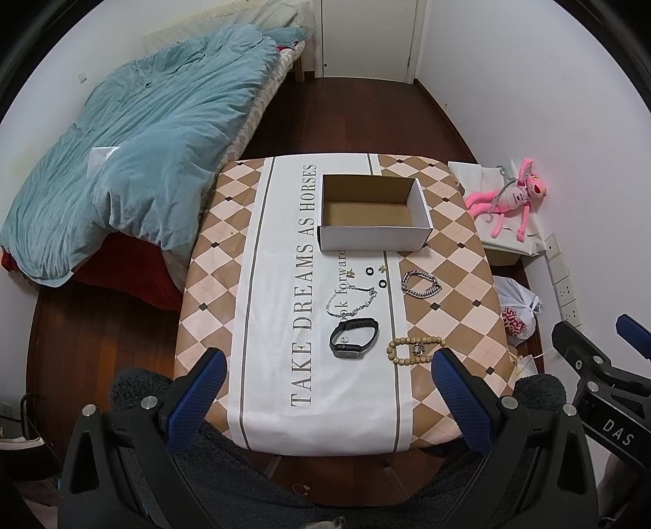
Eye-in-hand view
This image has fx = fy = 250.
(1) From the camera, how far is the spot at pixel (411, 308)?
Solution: Roughly 0.380 metres
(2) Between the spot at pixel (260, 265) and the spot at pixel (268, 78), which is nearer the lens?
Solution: The spot at pixel (260, 265)
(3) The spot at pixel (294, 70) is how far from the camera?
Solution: Roughly 1.628 metres
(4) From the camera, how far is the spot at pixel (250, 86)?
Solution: Roughly 0.622 metres
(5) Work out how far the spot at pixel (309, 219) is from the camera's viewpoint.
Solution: Roughly 0.458 metres
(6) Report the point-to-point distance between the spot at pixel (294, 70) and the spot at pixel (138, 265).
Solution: Roughly 2.128 metres
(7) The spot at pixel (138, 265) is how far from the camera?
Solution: Roughly 0.477 metres
